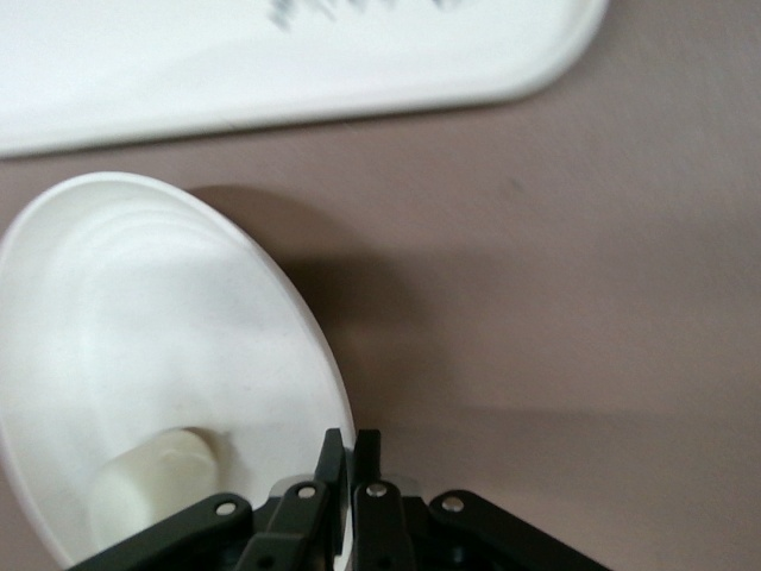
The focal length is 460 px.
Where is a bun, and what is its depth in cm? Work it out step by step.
Location: (149, 482)
Edges: (88, 513), (211, 451)
Span in pixels = √((211 - 88)² + (513 - 451)²) = 138 px
Real span ≈ 5.6 cm
Depth = focal length × real span / span in pixels = 460 × 5.6 / 138 = 18.7 cm
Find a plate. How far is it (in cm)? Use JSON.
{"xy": [143, 321], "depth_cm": 19.4}
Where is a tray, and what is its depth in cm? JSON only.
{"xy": [296, 60], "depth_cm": 17.5}
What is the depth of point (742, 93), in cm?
14.5
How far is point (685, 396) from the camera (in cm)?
16.4
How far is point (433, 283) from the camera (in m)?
0.180
